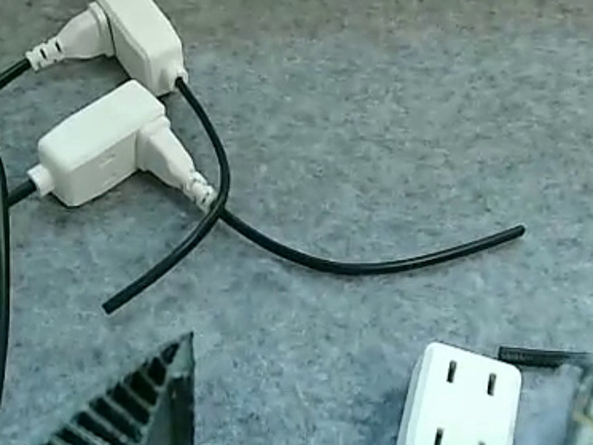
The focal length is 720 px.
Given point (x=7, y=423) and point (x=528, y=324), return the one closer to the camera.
point (x=7, y=423)
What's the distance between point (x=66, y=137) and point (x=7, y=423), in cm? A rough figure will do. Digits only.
10
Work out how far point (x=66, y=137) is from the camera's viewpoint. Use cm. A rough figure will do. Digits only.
26
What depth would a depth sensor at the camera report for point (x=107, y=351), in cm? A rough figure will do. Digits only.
23
